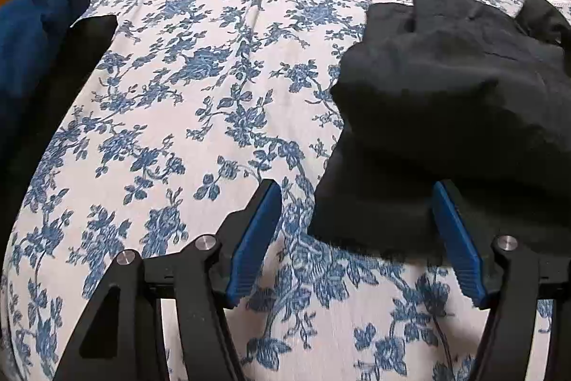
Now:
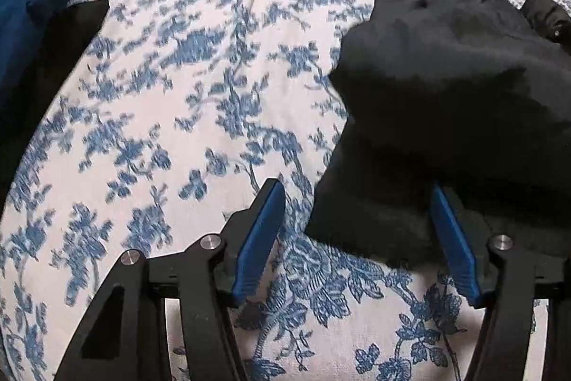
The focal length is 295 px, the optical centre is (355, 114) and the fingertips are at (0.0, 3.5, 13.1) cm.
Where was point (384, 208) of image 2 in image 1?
[382, 205]
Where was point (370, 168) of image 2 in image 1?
[369, 170]
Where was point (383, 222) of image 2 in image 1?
[381, 218]
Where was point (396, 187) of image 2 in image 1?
[394, 186]
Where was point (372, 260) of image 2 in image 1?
[368, 252]
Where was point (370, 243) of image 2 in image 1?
[368, 237]
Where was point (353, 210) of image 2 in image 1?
[352, 207]
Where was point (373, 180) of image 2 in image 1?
[368, 179]
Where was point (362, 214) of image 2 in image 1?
[361, 210]
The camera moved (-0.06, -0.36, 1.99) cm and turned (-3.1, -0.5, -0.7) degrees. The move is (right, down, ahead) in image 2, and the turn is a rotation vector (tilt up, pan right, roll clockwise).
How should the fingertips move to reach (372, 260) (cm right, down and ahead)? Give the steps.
Same point in image 1: (368, 252)
Lens distortion: large, but it has little effect on this depth
Corrected for the turn = (368, 252) rotated by (3.1, 0.5, 0.7) degrees = (369, 233)
Parallax in y = 233 - 260 = -27 px
Pixels from centre = 233 - 114 = 119 px
Depth = (focal length * move down - pixels from centre * move ahead) / parallax = (295 * (-0.36) - 119 * 1.99) / (-27) = (-106.2 - 236.81) / (-27) = -343.01 / (-27) = 12.7 cm
Right of the camera ≈ 0.8 cm
Down from the camera ≈ 6.9 cm
Offset = (right, down, depth) - fingertips = (0.8, 6.9, 12.7) - (0.0, 3.5, 13.1) = (0.8, 3.4, -0.4) cm
Would closing now pinch that exact spot? no
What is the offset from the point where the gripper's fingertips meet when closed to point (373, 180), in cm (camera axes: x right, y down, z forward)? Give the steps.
Same point in image 1: (368, 179)
Lens distortion: small
Corrected for the turn = (368, 179) rotated by (3.1, 0.5, 0.7) degrees = (370, 163)
Parallax in y = 163 - 180 = -17 px
Pixels from centre = 163 - 114 = 49 px
Depth = (focal length * move down - pixels from centre * move ahead) / parallax = (295 * (-0.36) - 49 * 1.99) / (-17) = (-106.2 - 97.51) / (-17) = -203.71 / (-17) = 12.0 cm
Right of the camera = (x - centre x) * depth / focal length = (373 - 355) * 12.0 / 295 = 0.7 cm
Down from the camera = (y - centre y) * depth / focal length = (180 - 114) * 12.0 / 295 = 2.7 cm
Offset = (right, down, depth) - fingertips = (0.7, 2.7, 12.0) - (0.0, 3.5, 13.1) = (0.7, -0.8, -1.1) cm
Would closing now pinch that exact spot? maybe
